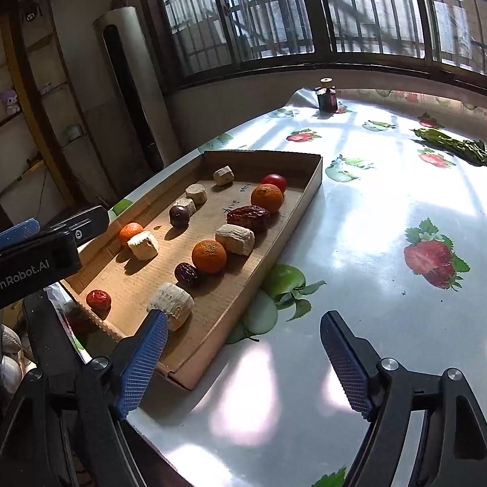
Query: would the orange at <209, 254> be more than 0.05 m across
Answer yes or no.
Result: No.
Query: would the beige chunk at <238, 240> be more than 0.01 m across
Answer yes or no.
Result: Yes.
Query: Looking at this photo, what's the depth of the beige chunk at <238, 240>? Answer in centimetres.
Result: It's about 22.3 cm away.
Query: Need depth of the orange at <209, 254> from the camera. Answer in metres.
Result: About 0.214 m.
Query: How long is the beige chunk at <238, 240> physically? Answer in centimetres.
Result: Approximately 3.7 cm.
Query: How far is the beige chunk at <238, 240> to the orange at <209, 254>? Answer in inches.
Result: Somewhere around 1.2 in.
